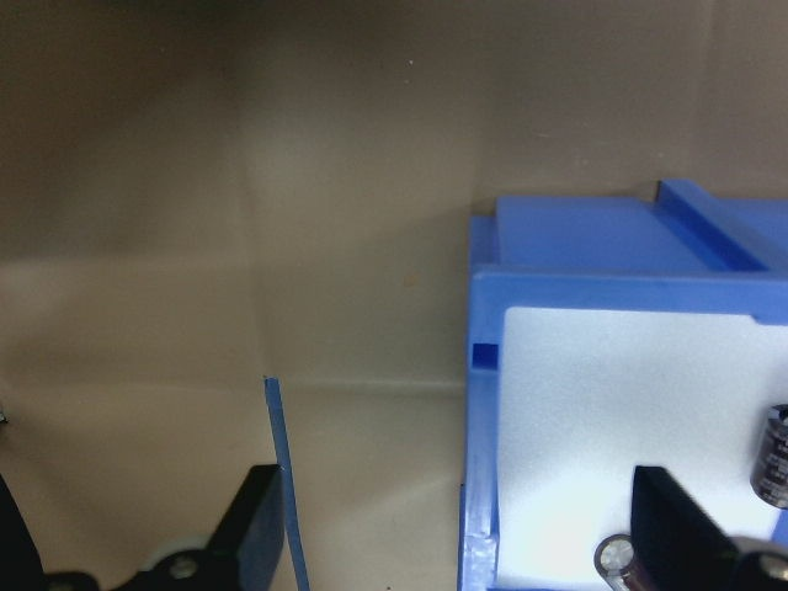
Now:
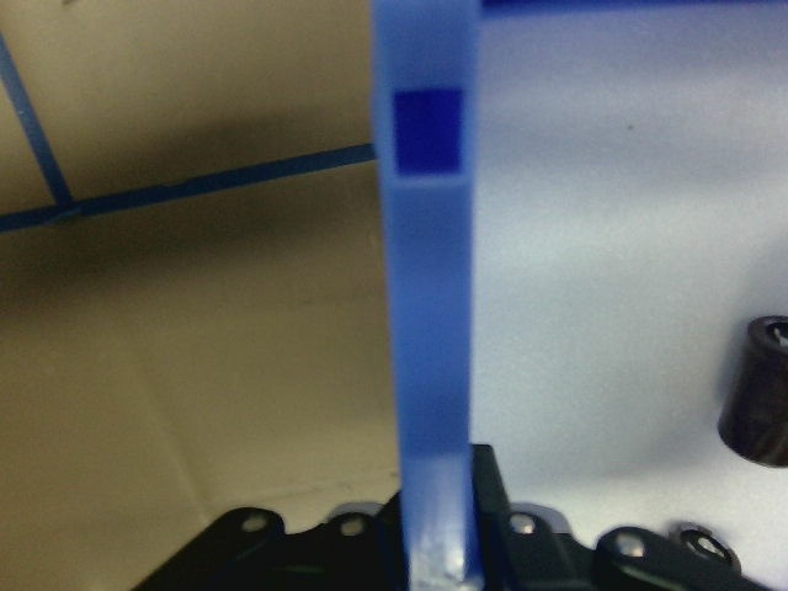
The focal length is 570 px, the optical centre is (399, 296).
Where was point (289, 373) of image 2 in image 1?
out of view
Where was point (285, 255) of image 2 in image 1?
out of view
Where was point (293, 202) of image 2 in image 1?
out of view
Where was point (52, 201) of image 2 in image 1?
out of view
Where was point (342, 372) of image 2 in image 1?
out of view
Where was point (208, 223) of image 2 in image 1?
out of view
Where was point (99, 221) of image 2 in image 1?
out of view
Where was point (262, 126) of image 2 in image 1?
out of view
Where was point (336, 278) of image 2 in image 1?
out of view
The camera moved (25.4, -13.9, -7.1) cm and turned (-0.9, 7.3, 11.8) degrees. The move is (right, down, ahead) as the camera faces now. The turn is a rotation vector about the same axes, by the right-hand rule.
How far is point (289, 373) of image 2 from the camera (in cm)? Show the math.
Same point in image 1: out of view, so can't triangulate
Estimated depth ≈ 38.1 cm
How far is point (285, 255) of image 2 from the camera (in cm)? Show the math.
Same point in image 1: out of view, so can't triangulate
Estimated depth ≈ 34.4 cm
